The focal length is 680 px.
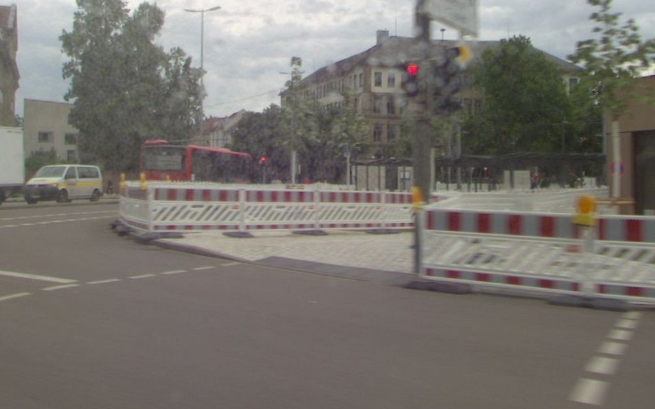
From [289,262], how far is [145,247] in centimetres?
378

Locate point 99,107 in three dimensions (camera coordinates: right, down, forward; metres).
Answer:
(-25.86, -10.55, 74.70)

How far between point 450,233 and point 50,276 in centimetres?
547

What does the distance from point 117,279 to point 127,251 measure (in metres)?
3.83

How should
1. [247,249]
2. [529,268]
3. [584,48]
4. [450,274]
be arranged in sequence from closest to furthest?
[450,274]
[529,268]
[247,249]
[584,48]

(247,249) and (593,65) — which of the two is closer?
(247,249)

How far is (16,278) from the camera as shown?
8.88 metres

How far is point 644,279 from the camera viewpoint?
33.5 ft

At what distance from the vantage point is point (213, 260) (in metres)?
12.1

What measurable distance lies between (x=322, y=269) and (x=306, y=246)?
237cm

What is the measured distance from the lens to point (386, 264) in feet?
38.3

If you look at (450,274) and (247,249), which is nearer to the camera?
(450,274)

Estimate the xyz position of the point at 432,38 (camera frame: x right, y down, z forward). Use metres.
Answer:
(1.61, -2.47, 10.44)

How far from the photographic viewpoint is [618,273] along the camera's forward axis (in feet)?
35.3

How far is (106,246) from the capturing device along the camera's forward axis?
1370 cm

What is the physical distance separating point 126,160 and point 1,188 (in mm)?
40834

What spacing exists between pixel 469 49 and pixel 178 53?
6641cm

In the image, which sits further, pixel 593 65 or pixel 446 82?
pixel 593 65

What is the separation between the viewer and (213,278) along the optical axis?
968cm

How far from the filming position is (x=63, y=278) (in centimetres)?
909

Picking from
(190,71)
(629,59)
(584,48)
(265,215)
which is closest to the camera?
(629,59)

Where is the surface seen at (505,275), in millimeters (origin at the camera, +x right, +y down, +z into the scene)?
(2715, 1035, 10807)

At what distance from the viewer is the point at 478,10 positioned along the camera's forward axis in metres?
11.3
